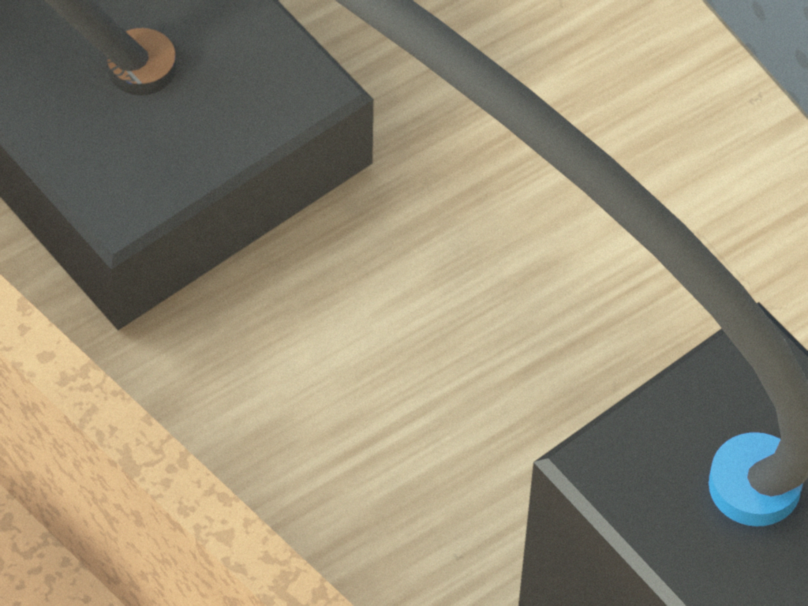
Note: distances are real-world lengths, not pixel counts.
spatial distance the point at (791,401) to the point at (172,8) = 0.261 m.
point-to-point distance the point at (777,574)–the point at (87,322) = 0.229 m.
the point at (172,8) depth = 0.818 m.
the point at (87,322)-the point at (777,574) closer to camera = The point at (777,574).
the point at (73,542) vs the point at (791,401) farther = The point at (73,542).
the point at (245,19) camera range = 0.817 m.
sensor-to-point at (712,245) distance = 0.822 m.
